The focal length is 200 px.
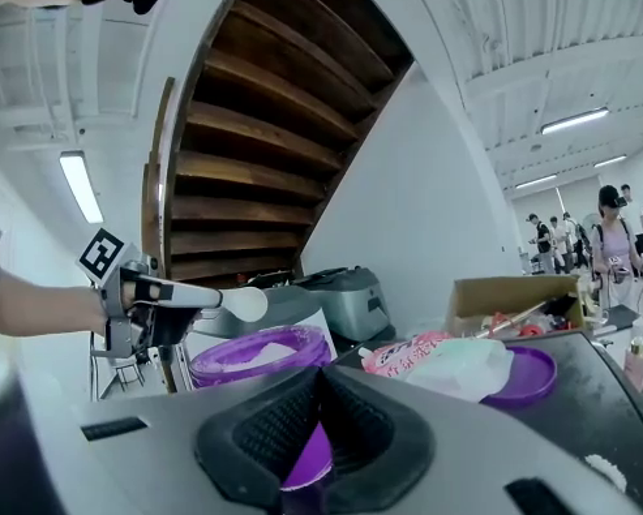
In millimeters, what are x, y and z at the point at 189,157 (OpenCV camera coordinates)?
(-741, -574, 938)

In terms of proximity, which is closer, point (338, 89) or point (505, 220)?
point (338, 89)

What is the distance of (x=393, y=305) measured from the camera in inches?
56.23

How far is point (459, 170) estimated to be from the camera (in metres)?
1.075

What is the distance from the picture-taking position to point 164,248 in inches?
43.11

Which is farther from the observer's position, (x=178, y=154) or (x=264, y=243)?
(x=264, y=243)

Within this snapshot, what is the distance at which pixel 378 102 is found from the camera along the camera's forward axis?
1294 mm

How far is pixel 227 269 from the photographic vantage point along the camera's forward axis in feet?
5.419

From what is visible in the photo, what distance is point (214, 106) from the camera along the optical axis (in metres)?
0.845

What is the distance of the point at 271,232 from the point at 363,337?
1240 millimetres

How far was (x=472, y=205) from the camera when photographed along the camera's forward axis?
1052 mm

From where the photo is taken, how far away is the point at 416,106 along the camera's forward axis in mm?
1166

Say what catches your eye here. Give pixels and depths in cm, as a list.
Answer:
- white scoop (245, 301): 25.4 cm

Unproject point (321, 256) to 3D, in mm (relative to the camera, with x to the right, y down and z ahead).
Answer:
(0, -13, 1871)

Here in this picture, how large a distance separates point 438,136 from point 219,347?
1606mm

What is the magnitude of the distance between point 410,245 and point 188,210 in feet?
4.918

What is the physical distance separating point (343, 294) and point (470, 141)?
1.435m

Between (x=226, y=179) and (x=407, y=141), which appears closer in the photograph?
(x=226, y=179)
